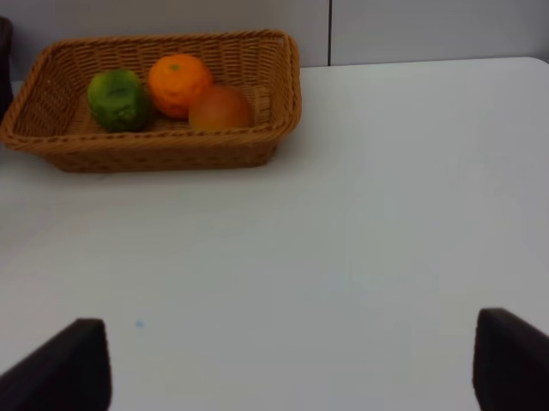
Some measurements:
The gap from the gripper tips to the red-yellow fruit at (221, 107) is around 423 mm.
